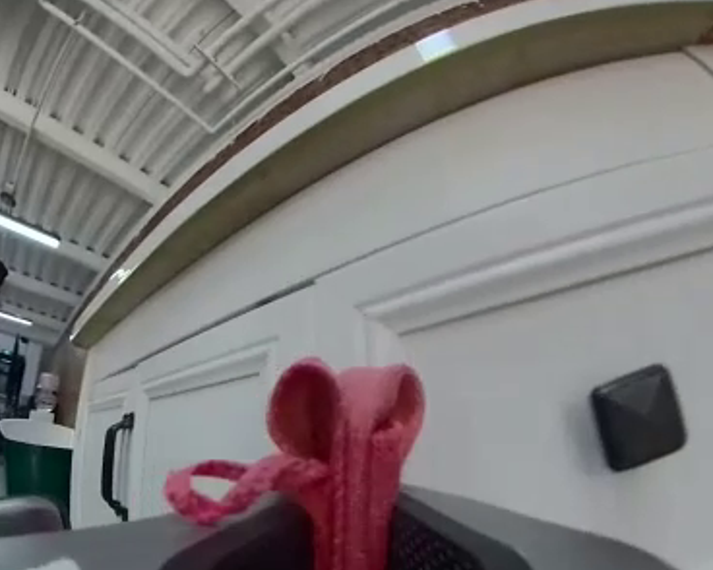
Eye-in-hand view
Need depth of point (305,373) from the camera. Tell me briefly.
That's 86 mm.
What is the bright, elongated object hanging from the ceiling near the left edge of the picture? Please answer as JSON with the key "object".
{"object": "light fixture"}
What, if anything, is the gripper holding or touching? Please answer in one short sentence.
The gripper is holding a folded pinkish-red fabric item.
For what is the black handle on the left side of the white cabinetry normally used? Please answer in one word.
Opening
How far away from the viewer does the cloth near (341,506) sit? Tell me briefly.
Depth: 69 mm.
